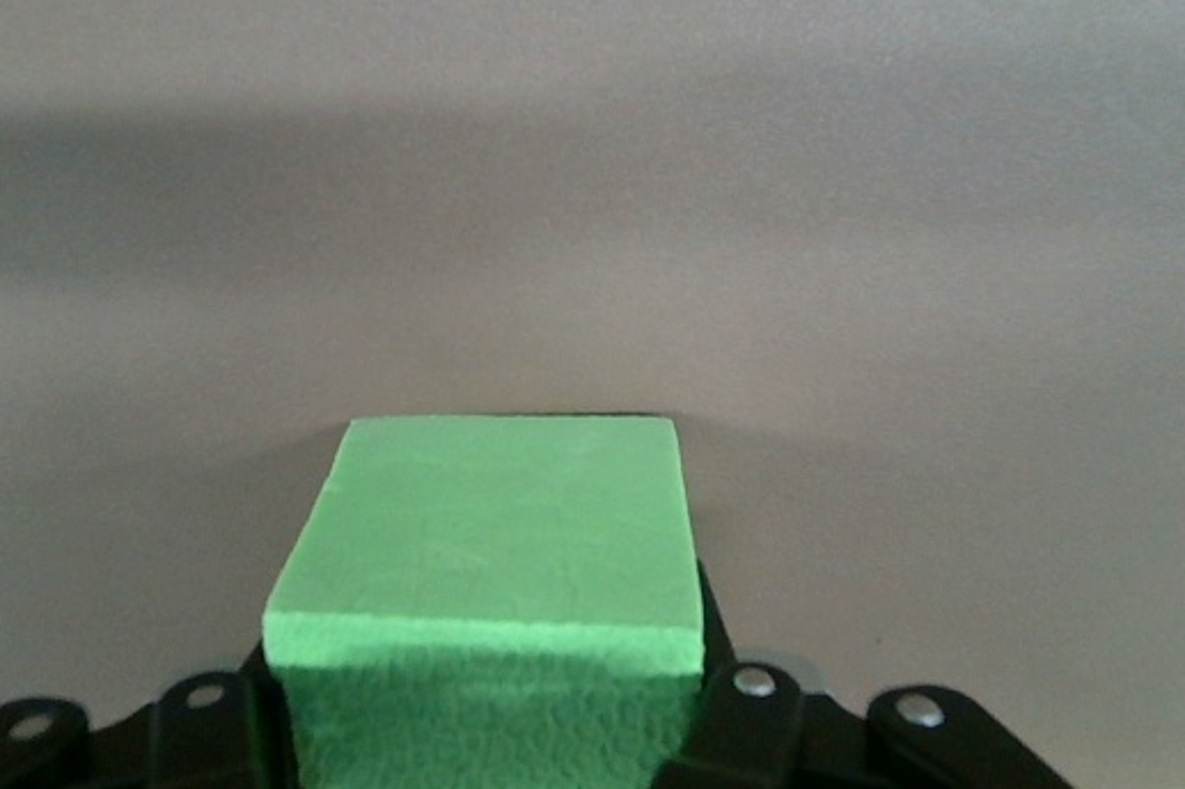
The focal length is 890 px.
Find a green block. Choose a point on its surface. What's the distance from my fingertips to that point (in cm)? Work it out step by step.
Where the fingertips would meet: at (508, 595), depth ≈ 16.4 cm
Green block: at (482, 629), depth ≈ 11.0 cm
Forward = object depth - fingertip depth = 11.0 - 16.4 = -5.4 cm
Right of the fingertips ≈ 0.0 cm
Down from the fingertips ≈ -1.5 cm
Total distance = sqrt(forward^2 + right^2 + down^2) = sqrt((-5.4)^2 + 0.0^2 + (-1.5)^2) = 5.6 cm
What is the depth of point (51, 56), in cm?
14.4
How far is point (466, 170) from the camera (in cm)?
15.2
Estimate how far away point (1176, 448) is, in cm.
17.2
